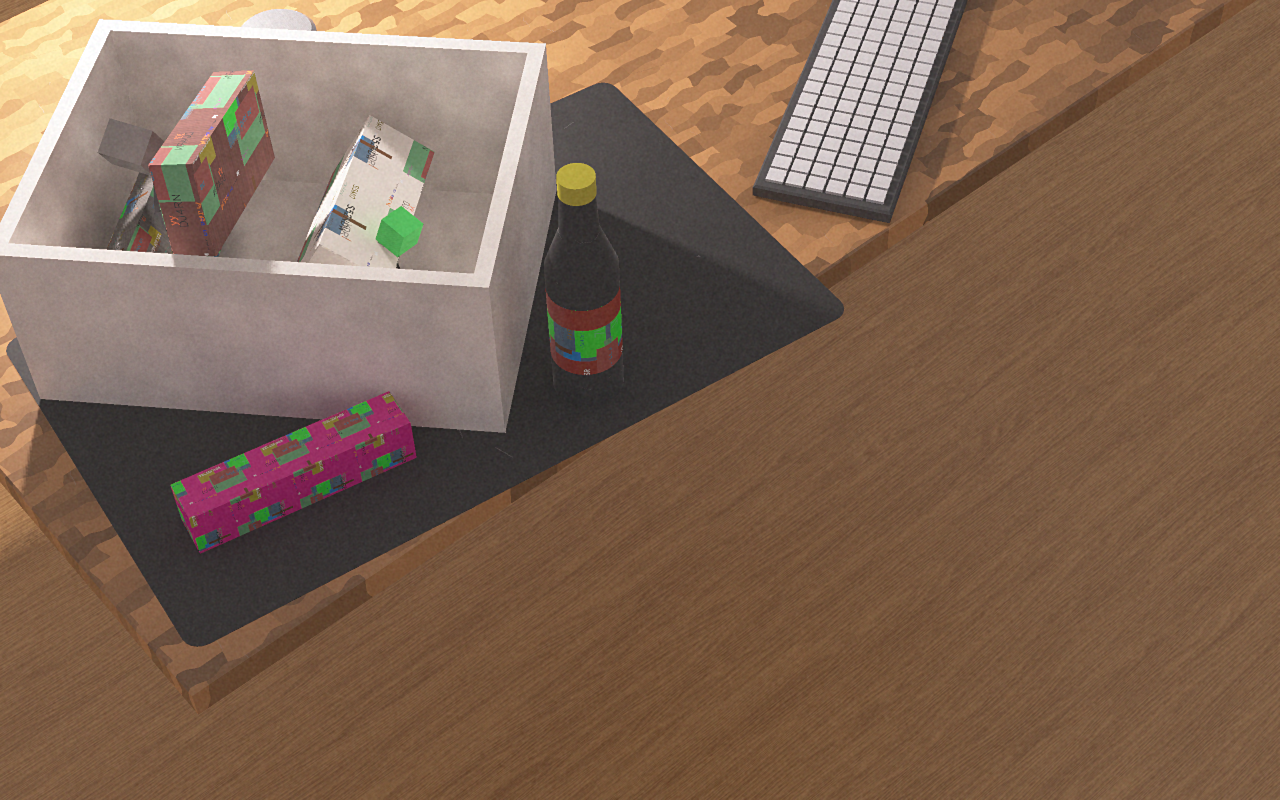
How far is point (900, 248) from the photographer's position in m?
2.920

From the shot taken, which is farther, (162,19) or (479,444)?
(162,19)

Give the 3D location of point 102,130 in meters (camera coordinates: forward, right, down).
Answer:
(1.687, -0.473, -0.237)

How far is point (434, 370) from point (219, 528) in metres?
0.210

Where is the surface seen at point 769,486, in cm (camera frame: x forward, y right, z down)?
(261.6, 17.7, 11.8)

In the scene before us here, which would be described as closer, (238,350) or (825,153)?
(238,350)

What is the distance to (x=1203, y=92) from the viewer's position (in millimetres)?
3149

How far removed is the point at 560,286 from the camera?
1.509 meters

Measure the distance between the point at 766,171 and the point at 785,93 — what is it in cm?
13.3

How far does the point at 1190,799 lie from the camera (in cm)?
228.4

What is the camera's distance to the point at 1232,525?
8.382 ft

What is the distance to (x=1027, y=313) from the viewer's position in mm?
2823

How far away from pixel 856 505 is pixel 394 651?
64.8 cm

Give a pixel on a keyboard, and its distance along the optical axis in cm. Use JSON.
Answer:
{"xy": [860, 106], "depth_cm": 183.4}

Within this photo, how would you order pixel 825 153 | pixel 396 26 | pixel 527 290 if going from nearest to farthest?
pixel 527 290 → pixel 825 153 → pixel 396 26

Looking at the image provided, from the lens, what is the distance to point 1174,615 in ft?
8.072

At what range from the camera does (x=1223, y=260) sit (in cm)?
288.8

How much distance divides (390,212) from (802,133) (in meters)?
0.425

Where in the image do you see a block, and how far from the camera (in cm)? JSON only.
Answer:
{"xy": [129, 146], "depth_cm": 161.8}
